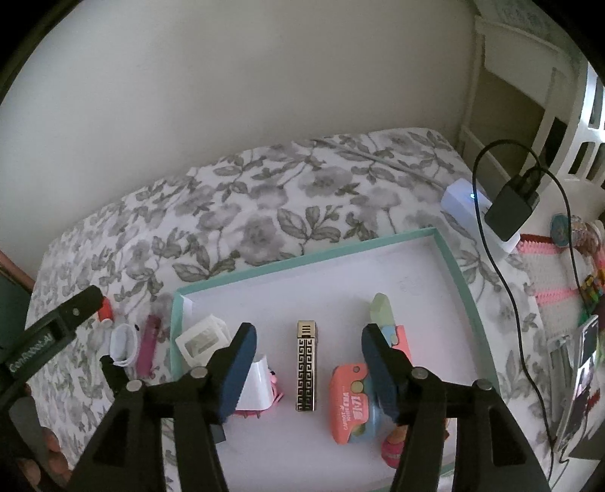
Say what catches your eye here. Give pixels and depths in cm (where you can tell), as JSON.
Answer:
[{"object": "white cup", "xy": [257, 386], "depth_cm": 15.9}, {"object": "orange toy", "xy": [348, 401], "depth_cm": 16.2}, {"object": "gold patterned lighter", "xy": [305, 365], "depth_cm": 18.3}, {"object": "teal-rimmed white tray", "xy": [452, 265], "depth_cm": 20.3}, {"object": "white power strip", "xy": [469, 206], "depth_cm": 22.8}, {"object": "black charger", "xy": [511, 208]}]

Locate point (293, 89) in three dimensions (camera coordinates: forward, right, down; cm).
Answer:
(32.3, -2.3, -31.2)

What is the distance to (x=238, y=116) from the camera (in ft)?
1.165

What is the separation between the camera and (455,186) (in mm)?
244

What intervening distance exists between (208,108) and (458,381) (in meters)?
0.540

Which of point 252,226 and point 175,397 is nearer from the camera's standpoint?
point 175,397

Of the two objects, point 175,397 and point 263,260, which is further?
point 263,260

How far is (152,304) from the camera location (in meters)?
0.261

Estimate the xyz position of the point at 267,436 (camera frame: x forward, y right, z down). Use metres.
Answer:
(0.173, -0.037, 0.158)

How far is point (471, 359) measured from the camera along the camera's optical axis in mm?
174

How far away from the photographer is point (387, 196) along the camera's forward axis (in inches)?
11.13

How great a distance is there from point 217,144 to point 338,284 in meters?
0.373

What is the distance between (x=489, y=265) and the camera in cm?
21.8

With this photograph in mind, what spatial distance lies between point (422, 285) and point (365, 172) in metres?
0.182

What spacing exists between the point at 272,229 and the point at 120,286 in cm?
27.1

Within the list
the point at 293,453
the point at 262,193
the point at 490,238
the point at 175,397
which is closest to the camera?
the point at 175,397

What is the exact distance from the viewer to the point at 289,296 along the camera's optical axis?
0.236m

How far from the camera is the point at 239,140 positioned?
39.8cm
